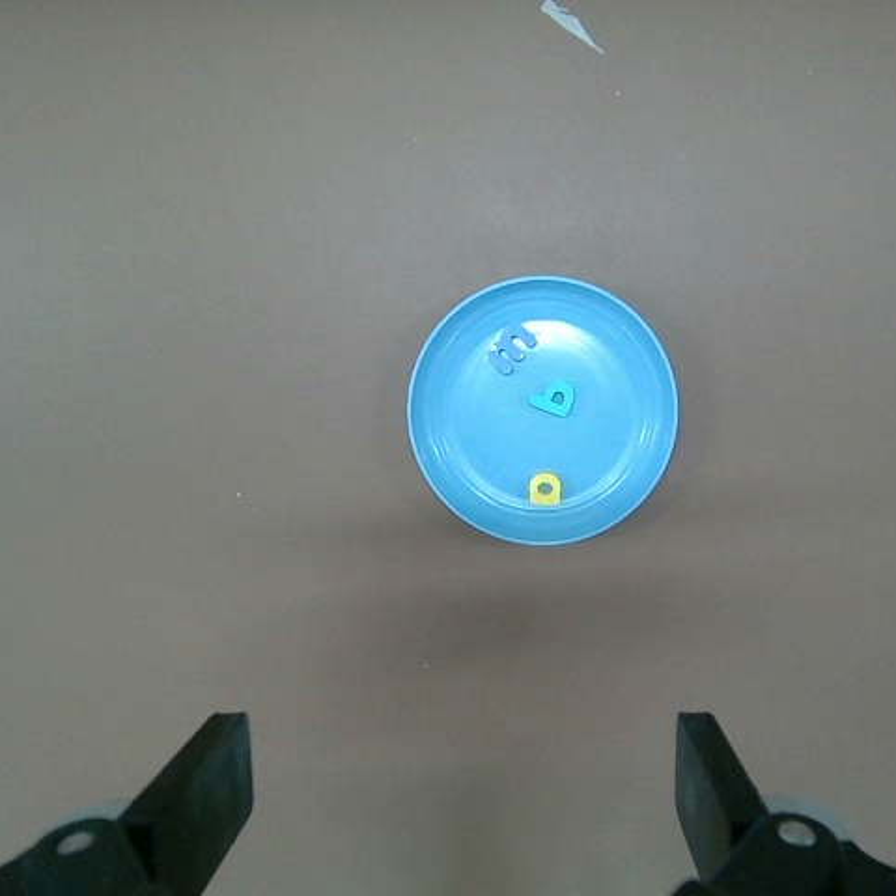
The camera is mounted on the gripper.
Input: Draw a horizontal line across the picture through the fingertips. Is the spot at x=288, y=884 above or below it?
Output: Below
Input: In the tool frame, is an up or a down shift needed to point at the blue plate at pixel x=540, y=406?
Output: Up
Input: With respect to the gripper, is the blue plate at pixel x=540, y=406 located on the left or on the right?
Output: Right
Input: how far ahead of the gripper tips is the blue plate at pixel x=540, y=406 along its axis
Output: 38.5 centimetres
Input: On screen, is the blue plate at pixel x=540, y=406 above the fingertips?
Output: Yes
